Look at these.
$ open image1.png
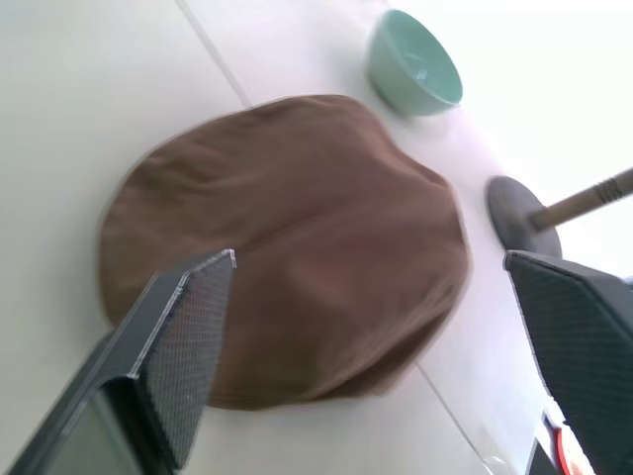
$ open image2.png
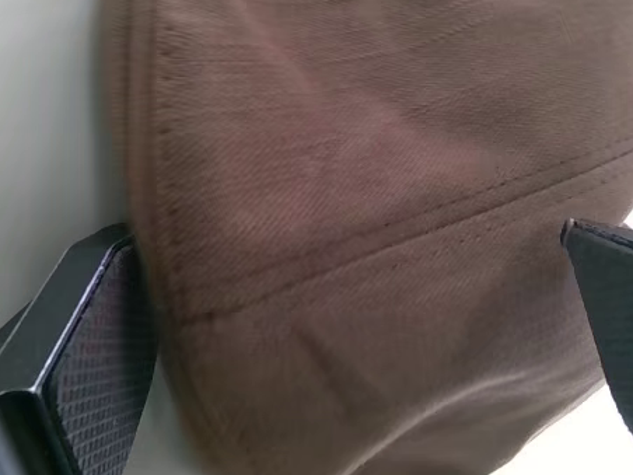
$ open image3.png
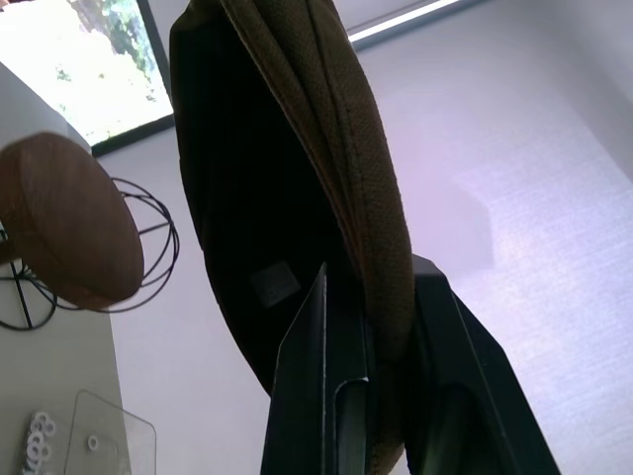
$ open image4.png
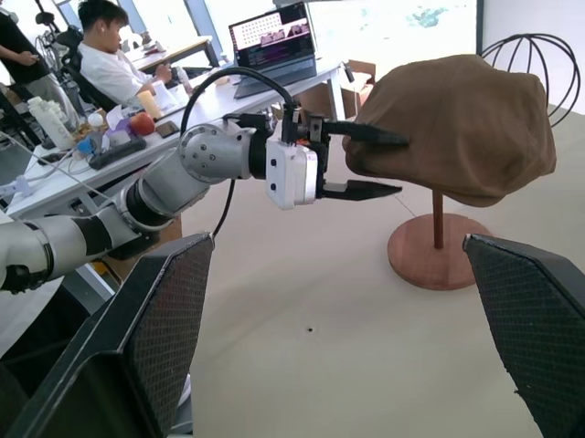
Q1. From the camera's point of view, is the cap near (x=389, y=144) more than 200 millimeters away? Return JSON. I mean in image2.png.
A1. {"result": false}

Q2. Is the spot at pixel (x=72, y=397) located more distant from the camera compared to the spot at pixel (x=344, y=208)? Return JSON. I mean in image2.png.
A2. {"result": false}

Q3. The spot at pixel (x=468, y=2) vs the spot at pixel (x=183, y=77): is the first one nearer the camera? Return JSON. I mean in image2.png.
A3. {"result": false}

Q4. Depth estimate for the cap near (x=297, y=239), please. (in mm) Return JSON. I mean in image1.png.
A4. {"result_mm": 211}

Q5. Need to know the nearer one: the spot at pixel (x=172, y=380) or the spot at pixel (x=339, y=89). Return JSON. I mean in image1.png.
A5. {"result": "spot at pixel (x=172, y=380)"}

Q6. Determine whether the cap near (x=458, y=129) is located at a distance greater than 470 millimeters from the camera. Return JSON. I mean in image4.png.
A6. {"result": false}

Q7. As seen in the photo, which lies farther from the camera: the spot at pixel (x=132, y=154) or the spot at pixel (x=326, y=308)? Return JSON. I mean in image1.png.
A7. {"result": "spot at pixel (x=132, y=154)"}

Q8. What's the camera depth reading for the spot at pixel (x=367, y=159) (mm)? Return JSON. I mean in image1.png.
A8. {"result_mm": 253}

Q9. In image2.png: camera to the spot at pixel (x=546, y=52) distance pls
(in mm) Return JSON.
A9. {"result_mm": 121}

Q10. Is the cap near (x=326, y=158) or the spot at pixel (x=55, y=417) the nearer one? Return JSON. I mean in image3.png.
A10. {"result": "cap near (x=326, y=158)"}

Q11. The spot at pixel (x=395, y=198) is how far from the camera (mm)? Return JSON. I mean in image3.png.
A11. {"result_mm": 64}

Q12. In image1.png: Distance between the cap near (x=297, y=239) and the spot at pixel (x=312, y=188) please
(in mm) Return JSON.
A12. {"result_mm": 35}

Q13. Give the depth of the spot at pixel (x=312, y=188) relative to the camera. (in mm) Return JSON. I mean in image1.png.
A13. {"result_mm": 228}

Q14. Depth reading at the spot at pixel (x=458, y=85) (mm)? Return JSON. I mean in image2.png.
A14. {"result_mm": 109}

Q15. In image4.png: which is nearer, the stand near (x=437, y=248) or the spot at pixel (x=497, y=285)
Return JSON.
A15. {"result": "spot at pixel (x=497, y=285)"}

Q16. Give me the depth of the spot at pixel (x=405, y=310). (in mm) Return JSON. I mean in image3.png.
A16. {"result_mm": 64}

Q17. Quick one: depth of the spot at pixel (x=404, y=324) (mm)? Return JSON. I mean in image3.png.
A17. {"result_mm": 65}

